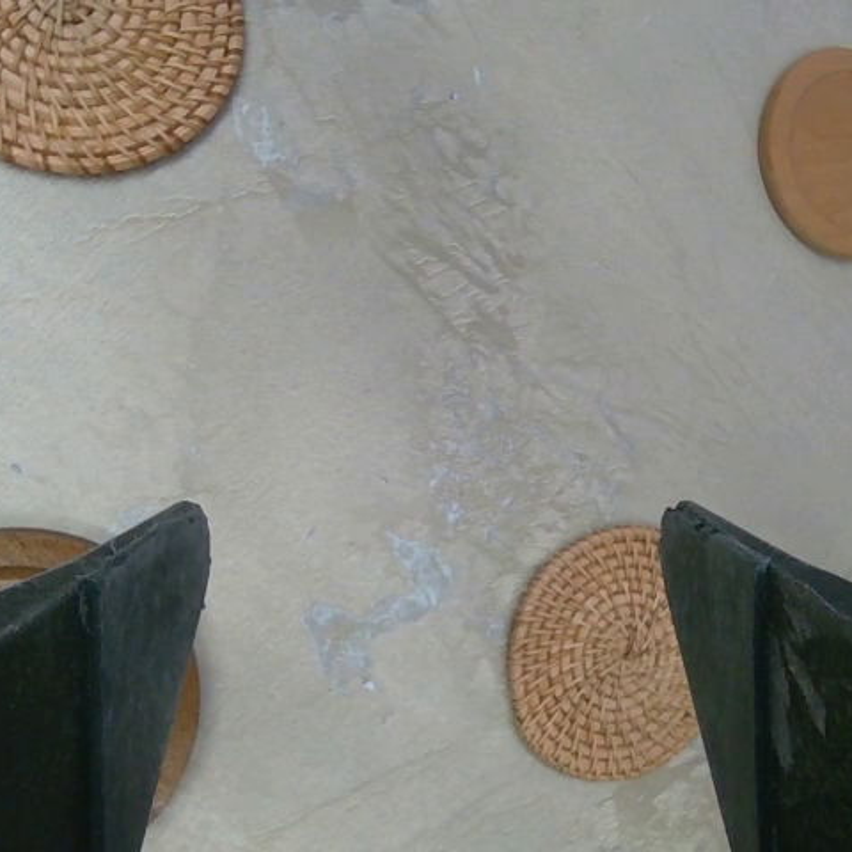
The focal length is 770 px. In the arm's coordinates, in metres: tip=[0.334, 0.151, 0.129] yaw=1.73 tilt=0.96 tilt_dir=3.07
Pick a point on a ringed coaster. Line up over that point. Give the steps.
Ringed coaster: pixel (844, 146)
Where the gripper would land: (326, 491)
Error right in the image ≈ 0.221 m
Error up in the image ≈ 0.146 m
Image right, in the arm's axes = (cos(yaw), sin(yaw)) = (cos(1.73), sin(1.73)) = (-0.159, 0.987)
Image up, in the arm's axes = (-sin(yaw), cos(yaw)) = (-0.987, -0.159)
Move = error right × image right + error up × image up = 0.221 × (-0.159, 0.987) + 0.146 × (-0.987, -0.159) = (-0.179, 0.195) m
Target = tip + move = (0.334, 0.151) + (-0.179, 0.195) = (0.155, 0.346) m
Length of the move = √((-0.179)² + 0.195²) = 0.265 m
Already lined up (within 0.02 m)? 0.265 ≥ 0.02, so no
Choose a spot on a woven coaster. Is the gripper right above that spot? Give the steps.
Woven coaster: pixel (75, 84)
Where the gripper would land: (326, 491)
Error right in the image ≈ -0.080 m
Error up in the image ≈ 0.125 m
Image right, in the arm's axes = (cos(yaw), sin(yaw)) = (cos(1.73), sin(1.73)) = (-0.159, 0.987)
Image up, in the arm's axes = (-sin(yaw), cos(yaw)) = (-0.987, -0.159)
Move = error right × image right + error up × image up = -0.080 × (-0.159, 0.987) + 0.125 × (-0.987, -0.159) = (-0.111, -0.099) m
Target = tip + move = (0.334, 0.151) + (-0.111, -0.099) = (0.223, 0.052) m
Length of the move = √((-0.111)² + (-0.099)²) = 0.149 m
Lined up (within 0.02 m)? 0.149 ≥ 0.02, so no
